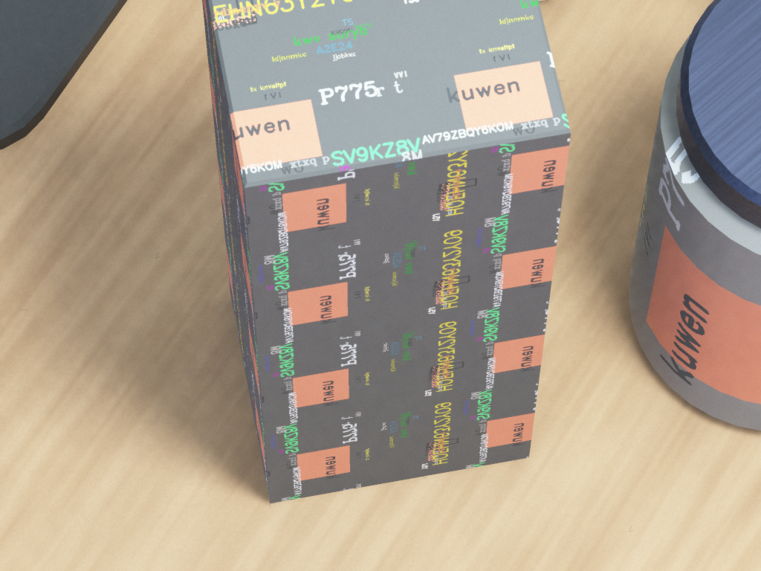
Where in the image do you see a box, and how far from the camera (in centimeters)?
[387,229], 73.0 centimeters

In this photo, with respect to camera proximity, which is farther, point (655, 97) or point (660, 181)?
point (655, 97)

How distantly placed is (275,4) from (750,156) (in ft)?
0.444

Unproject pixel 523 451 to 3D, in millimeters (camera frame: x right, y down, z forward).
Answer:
(41, 47, 880)

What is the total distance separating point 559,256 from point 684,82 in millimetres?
137

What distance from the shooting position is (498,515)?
2.881ft

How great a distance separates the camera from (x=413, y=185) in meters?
0.712

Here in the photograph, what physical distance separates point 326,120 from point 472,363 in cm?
13.0

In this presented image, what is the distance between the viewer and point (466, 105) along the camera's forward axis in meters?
0.705

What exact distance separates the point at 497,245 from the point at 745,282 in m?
0.085

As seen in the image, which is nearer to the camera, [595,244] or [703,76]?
[703,76]

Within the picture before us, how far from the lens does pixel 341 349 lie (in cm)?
79.0

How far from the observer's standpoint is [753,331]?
826 millimetres

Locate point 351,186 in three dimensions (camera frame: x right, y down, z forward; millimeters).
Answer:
(-7, -23, 706)

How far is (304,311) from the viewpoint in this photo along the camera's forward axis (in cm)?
76.4

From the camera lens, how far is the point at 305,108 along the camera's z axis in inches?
27.73

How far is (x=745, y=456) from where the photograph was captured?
0.886 meters

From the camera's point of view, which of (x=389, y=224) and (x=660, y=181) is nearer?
(x=389, y=224)
